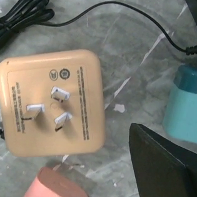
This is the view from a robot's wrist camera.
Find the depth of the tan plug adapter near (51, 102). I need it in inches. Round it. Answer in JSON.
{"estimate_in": 6}

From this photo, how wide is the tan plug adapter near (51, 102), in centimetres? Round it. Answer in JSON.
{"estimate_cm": 6}

